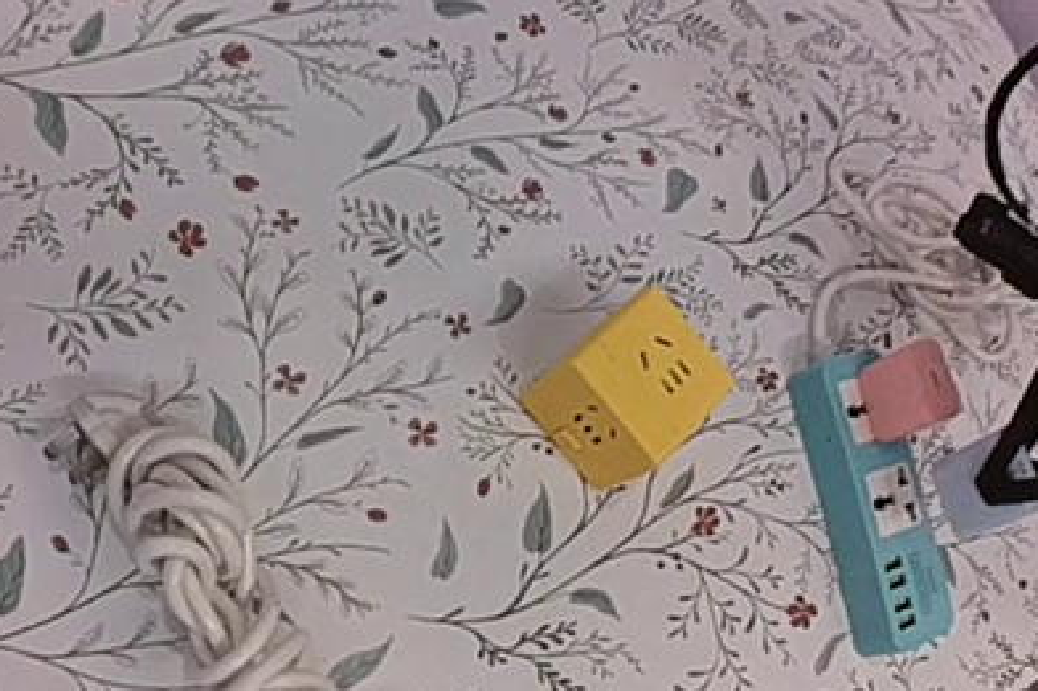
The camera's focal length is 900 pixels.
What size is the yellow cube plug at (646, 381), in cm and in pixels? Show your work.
Actual span ≈ 7.8 cm
Opposite edges: (565, 452), (699, 336)
Apparent span = sqrt((699 - 565)^2 + (452 - 336)^2) = 177 px
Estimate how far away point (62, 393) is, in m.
0.36
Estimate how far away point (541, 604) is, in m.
0.38
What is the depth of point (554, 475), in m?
0.40
